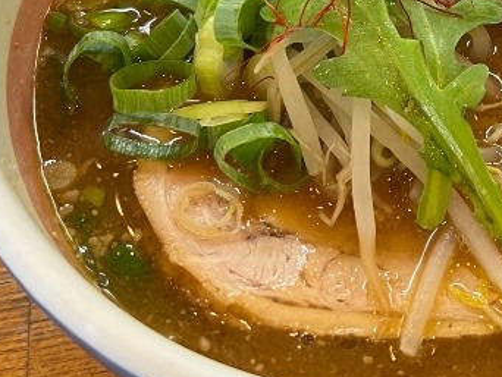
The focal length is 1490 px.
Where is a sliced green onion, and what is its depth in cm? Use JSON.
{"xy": [148, 145], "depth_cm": 34.5}
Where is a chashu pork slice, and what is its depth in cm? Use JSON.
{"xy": [328, 267], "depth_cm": 33.2}
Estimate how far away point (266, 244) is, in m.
0.335
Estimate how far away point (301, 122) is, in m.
0.342
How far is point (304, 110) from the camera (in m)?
0.342
